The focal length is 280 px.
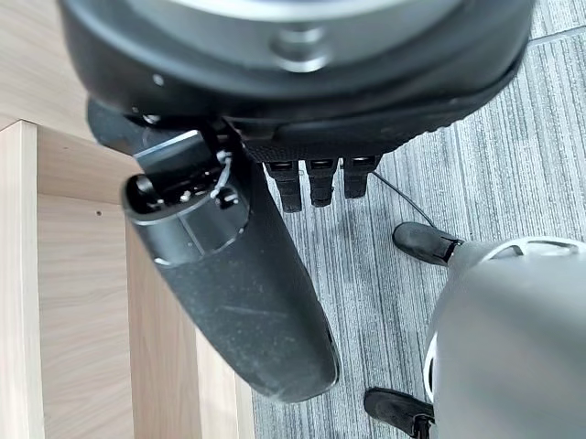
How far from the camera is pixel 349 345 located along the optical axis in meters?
0.627

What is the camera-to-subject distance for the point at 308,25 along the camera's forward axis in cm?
4.4

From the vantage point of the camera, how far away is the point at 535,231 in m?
0.517

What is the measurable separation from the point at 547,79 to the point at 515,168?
0.585ft

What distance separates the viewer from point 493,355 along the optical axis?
0.326 feet

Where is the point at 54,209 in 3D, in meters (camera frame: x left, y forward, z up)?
(0.483, 0.576, 0.037)

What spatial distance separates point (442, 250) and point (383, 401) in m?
0.331

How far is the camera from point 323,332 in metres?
0.091

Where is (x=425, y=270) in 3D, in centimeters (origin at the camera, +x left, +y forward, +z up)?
(-28.1, 57.6, -8.8)

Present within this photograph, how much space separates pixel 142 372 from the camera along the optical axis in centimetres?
70.9

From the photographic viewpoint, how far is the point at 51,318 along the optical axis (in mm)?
555

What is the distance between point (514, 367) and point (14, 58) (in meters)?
0.415

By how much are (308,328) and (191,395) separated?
717 mm

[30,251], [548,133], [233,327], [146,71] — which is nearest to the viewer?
[146,71]

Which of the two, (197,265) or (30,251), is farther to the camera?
(30,251)

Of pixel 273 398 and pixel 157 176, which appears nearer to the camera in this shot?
pixel 157 176

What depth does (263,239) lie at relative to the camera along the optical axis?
7.0 centimetres

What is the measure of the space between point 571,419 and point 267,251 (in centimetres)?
8.5

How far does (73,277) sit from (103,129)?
69.4 centimetres

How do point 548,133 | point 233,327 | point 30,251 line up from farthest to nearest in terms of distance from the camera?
point 548,133 > point 30,251 > point 233,327

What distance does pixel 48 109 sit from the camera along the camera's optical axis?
31.5 centimetres

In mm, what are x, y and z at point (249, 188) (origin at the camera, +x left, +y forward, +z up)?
(10, 68, 10)

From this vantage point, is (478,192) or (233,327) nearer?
(233,327)
